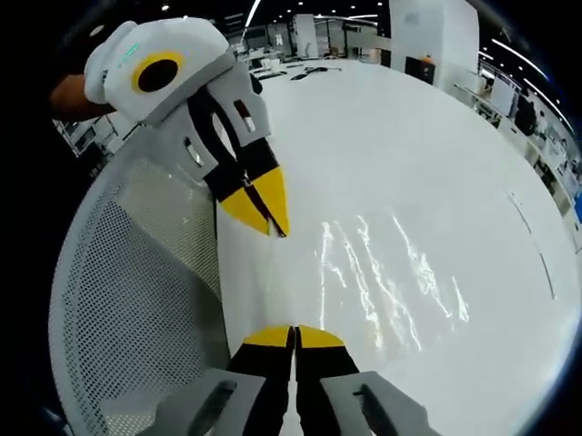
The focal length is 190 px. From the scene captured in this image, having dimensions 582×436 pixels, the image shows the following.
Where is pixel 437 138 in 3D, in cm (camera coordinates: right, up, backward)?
(34.4, 22.6, -31.2)

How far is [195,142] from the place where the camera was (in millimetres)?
109

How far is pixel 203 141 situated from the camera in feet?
0.364

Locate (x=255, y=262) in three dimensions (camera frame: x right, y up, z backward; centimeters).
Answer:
(-3.8, -3.1, -20.4)

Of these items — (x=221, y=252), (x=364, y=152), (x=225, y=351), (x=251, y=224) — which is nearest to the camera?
(x=251, y=224)

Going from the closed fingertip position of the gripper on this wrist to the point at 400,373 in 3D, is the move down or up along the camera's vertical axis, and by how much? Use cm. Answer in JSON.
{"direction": "down", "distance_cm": 7.6}

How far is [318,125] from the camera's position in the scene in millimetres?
350

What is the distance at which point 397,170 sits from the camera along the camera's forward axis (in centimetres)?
25.8

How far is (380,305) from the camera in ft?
0.535

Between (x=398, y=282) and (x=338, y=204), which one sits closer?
(x=398, y=282)

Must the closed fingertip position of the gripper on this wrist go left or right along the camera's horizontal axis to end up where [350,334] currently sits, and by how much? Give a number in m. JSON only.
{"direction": "right", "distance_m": 0.043}

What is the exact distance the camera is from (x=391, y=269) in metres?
0.181

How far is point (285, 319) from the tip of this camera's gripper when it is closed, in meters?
0.051

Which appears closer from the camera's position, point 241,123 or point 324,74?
point 241,123

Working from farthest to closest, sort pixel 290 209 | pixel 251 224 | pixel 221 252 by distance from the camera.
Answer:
pixel 290 209, pixel 221 252, pixel 251 224

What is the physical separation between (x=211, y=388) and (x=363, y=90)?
2.502 ft

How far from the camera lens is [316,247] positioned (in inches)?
8.10

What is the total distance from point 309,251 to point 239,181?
0.362 feet

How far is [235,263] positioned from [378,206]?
0.187 m

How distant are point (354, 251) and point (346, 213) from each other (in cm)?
5.0

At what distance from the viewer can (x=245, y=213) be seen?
133 millimetres

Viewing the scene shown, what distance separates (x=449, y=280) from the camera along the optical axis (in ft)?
0.527

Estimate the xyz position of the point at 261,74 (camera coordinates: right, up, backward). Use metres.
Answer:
(-0.170, 0.896, -0.793)

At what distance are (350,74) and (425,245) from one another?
3.132ft

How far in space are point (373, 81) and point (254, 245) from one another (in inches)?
34.78

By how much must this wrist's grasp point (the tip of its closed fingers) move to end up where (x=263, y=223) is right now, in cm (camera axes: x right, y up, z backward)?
(-3.2, 6.3, -0.9)

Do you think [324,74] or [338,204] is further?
[324,74]
